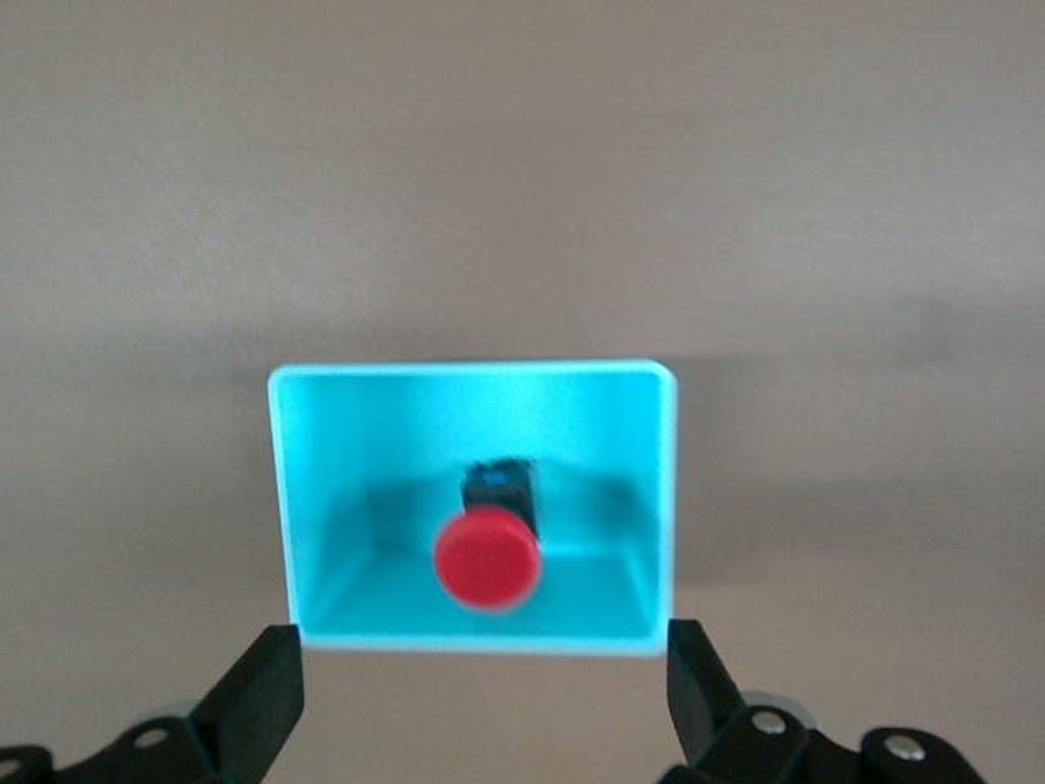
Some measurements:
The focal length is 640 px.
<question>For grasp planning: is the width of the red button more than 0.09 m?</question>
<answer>No</answer>
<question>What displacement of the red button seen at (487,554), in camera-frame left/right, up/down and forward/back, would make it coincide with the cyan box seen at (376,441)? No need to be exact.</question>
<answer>Left by 0.06 m / up by 0.03 m / forward by 0.08 m</answer>
